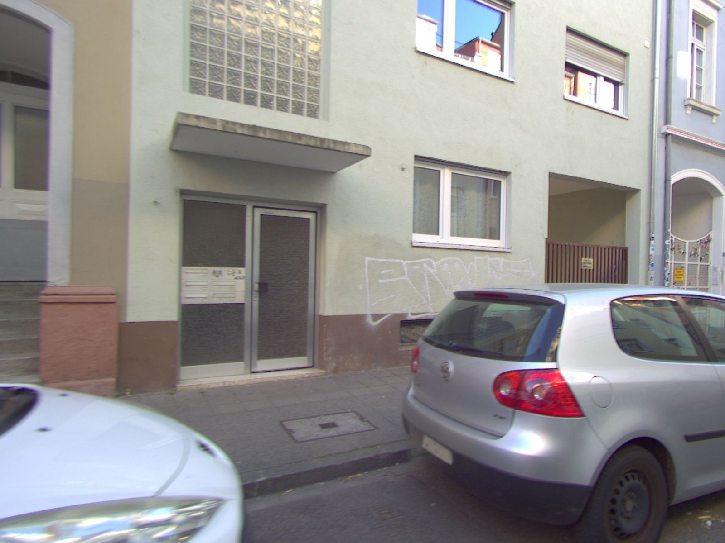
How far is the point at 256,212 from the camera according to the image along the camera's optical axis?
18.7ft

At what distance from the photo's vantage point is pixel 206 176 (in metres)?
5.25

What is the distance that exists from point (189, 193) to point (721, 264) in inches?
492

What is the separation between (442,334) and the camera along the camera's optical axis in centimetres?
325

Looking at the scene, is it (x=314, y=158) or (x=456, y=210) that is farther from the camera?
(x=456, y=210)

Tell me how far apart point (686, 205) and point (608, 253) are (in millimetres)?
3737

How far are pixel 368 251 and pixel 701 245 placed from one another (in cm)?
996

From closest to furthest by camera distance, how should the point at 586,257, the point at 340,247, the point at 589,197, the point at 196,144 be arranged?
the point at 196,144 → the point at 340,247 → the point at 586,257 → the point at 589,197

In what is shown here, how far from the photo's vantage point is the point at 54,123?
179 inches

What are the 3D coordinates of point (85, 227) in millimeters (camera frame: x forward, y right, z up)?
(4727, -2823, 434)

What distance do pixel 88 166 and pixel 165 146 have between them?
0.76m

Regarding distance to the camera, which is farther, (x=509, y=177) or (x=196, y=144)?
(x=509, y=177)

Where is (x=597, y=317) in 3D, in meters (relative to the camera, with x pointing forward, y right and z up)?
(2.55, 1.38, -0.26)

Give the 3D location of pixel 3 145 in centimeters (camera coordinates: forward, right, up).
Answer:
(556, -426, 145)

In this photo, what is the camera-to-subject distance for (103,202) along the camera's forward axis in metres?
4.76

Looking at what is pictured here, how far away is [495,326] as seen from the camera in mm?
2946

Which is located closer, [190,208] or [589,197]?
[190,208]

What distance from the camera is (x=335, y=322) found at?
6.04 meters

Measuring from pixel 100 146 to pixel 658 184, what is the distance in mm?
10343

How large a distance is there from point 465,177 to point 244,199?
3834mm

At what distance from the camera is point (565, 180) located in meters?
9.87

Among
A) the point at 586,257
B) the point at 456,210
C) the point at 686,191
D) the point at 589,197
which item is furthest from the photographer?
the point at 686,191

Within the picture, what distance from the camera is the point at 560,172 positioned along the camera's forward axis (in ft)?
26.7
